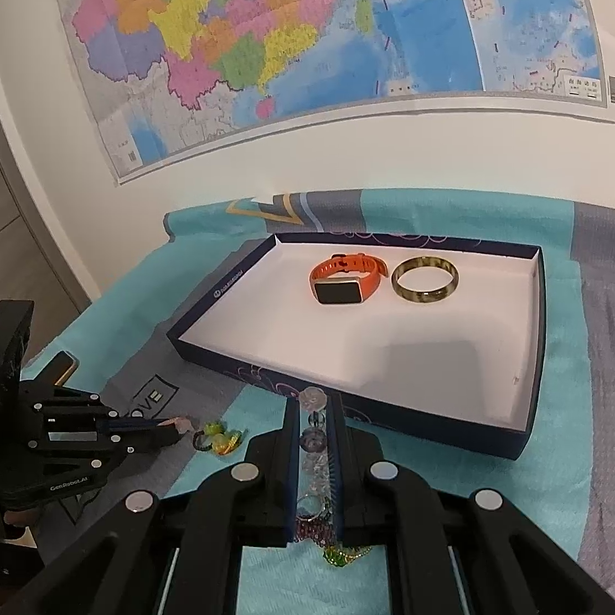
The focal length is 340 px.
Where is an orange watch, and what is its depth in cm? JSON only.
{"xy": [331, 291], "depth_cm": 29.9}
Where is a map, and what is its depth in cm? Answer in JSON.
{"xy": [196, 44], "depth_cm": 34.8}
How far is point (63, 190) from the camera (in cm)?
89.7
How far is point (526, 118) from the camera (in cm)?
24.3
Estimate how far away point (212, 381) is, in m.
0.281
